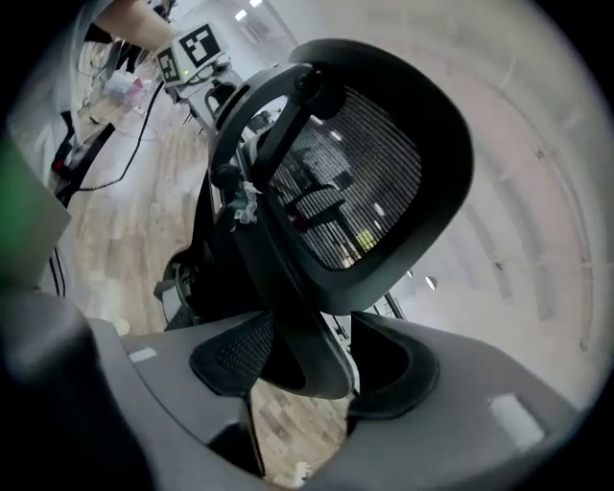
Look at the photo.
In the depth comparison of the spot at pixel (x=267, y=121) and the spot at pixel (x=194, y=163), the closer one is the spot at pixel (x=194, y=163).
From the camera's viewpoint, the closer of the spot at pixel (x=268, y=122) and the spot at pixel (x=194, y=162) is the spot at pixel (x=194, y=162).
The actual distance between the spot at pixel (x=267, y=121) and the spot at pixel (x=194, y=162) is close to 178 centimeters.
